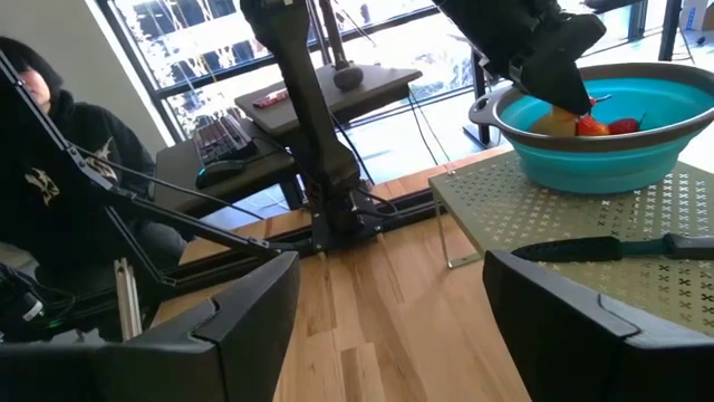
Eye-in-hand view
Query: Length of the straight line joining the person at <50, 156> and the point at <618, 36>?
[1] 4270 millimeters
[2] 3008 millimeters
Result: [1] 4270 millimeters
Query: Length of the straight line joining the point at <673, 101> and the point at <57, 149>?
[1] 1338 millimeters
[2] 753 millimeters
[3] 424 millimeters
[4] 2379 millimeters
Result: [2] 753 millimeters
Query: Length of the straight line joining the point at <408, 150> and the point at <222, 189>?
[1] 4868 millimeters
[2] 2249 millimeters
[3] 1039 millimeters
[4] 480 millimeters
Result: [2] 2249 millimeters
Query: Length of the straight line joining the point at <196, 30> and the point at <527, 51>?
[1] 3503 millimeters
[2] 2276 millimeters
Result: [1] 3503 millimeters
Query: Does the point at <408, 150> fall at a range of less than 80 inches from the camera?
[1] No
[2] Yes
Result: [1] No
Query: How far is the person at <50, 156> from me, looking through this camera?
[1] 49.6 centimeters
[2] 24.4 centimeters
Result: [1] 49.6 centimeters
